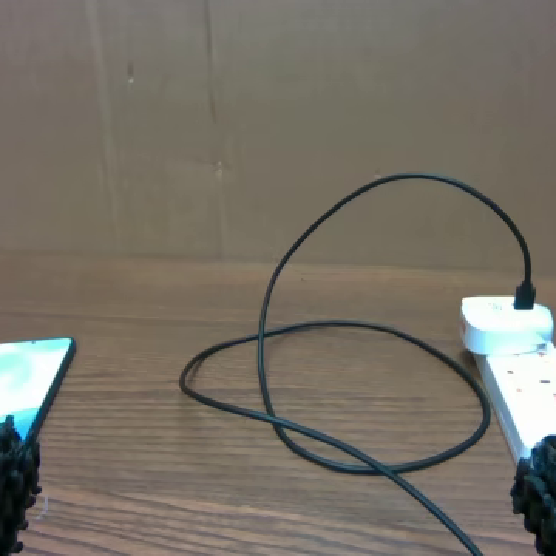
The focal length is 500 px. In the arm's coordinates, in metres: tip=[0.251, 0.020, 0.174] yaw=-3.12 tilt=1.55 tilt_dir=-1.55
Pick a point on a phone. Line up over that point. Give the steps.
Phone: at (14, 380)
Where the gripper would land: below the image
Gap right in the image ≈ -0.231 m
Gap up in the image ≈ 0.261 m
Image right, in the arm's axes = (cos(yaw), sin(yaw)) = (cos(-3.12), sin(-3.12)) = (-1.000, -0.022)
Image up, in the arm's axes = (-sin(yaw), cos(yaw)) = (0.022, -1.000)
Move = gap right × image right + gap up × image up = -0.231 × (-1.000, -0.022) + 0.261 × (0.022, -1.000) = (0.237, -0.256) m
Goal = tip + move = (0.251, 0.020) + (0.237, -0.256) = (0.488, -0.236) m
Distance to move = √(0.237² + (-0.256)²) = 0.349 m
Already lined up (within 0.02 m)? 0.349 ≥ 0.02, so no
